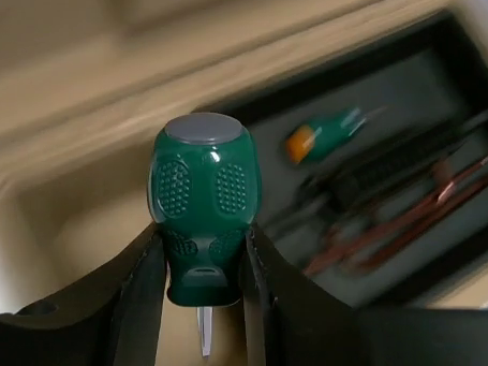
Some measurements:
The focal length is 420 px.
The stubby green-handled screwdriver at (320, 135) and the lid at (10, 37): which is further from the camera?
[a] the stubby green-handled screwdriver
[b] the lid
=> a
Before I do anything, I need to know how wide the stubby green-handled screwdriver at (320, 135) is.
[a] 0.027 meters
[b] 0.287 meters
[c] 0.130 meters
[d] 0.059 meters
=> a
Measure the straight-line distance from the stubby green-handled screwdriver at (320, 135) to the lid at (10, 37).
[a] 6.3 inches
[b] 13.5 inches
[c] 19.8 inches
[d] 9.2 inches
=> d
